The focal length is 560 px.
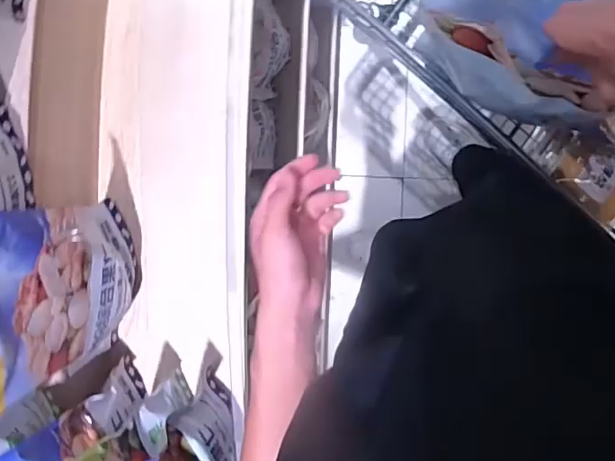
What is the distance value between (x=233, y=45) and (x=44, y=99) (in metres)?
0.22

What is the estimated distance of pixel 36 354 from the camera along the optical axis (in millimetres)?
482

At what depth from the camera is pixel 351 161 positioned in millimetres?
1326

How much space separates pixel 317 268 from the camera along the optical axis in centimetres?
50.7

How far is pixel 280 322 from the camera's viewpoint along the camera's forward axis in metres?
0.47

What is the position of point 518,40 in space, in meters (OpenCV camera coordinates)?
(0.138, -0.120, 0.327)

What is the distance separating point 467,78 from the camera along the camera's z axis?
48.1 centimetres

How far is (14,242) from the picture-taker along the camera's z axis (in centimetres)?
43.2

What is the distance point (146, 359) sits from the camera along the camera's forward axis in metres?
0.70

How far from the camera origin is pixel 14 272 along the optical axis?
1.444 ft

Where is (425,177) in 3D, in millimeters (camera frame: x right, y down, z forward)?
(283, -125, 1314)

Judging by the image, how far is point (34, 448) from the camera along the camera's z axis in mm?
464

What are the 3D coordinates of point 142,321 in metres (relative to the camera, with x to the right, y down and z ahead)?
(-0.212, 0.124, 0.691)
